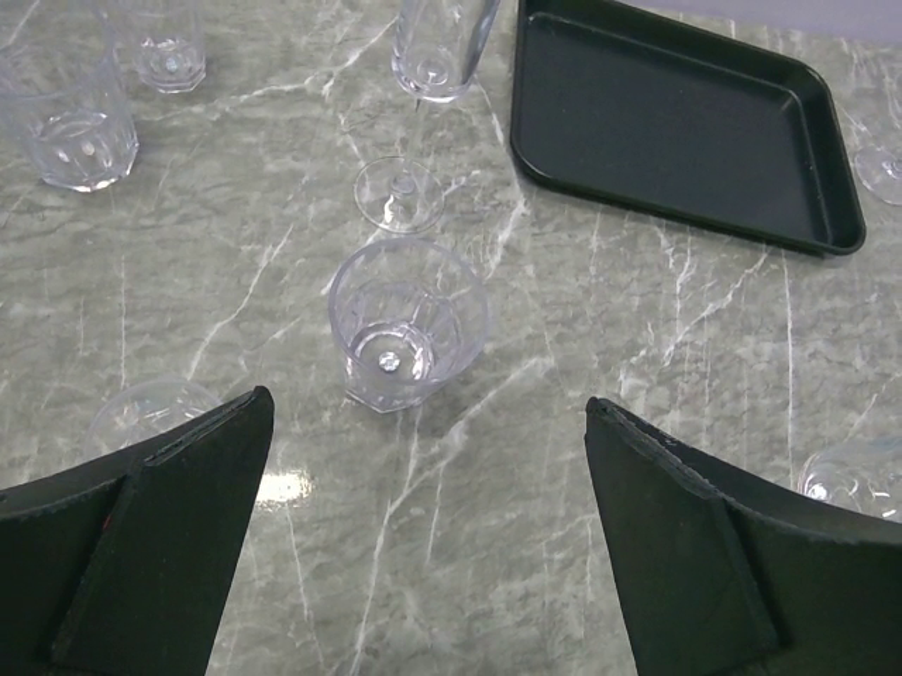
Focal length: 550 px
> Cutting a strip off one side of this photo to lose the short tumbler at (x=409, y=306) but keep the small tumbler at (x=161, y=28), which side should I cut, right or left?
Right.
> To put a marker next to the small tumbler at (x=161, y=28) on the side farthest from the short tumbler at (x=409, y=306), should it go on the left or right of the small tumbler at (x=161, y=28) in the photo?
Left.
